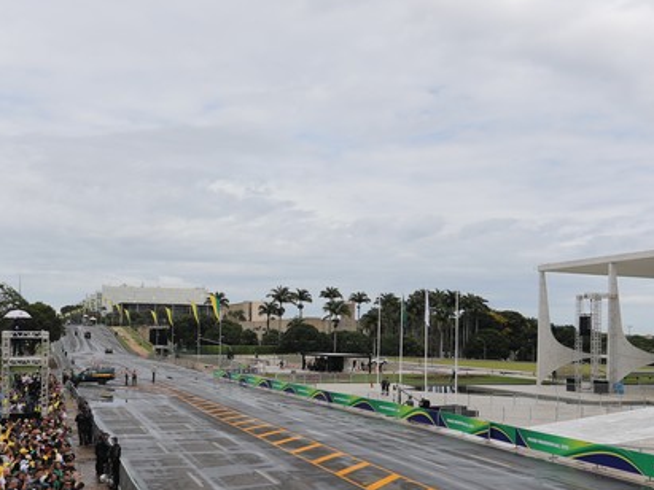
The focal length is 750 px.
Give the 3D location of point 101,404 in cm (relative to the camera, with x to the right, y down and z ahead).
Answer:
(-1558, 1109, 4946)

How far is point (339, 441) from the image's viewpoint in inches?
1407

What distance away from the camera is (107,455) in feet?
76.3

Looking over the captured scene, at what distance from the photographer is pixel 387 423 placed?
146ft

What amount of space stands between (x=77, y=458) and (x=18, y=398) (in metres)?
11.8

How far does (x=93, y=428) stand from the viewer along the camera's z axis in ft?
109

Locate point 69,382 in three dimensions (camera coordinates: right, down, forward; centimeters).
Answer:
(-2198, 1181, 6112)

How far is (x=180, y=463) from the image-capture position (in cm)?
2850

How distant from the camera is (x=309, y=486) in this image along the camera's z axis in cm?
2479

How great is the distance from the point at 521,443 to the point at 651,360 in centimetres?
3372

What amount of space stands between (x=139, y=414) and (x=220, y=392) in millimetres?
19536

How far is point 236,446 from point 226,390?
111 ft

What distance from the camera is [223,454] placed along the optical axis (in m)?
31.1

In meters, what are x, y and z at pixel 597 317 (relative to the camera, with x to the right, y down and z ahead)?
(20.09, 5.89, 59.45)

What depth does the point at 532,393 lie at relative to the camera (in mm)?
66689

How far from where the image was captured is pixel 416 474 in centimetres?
2739

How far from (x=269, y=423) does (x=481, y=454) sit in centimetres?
1328
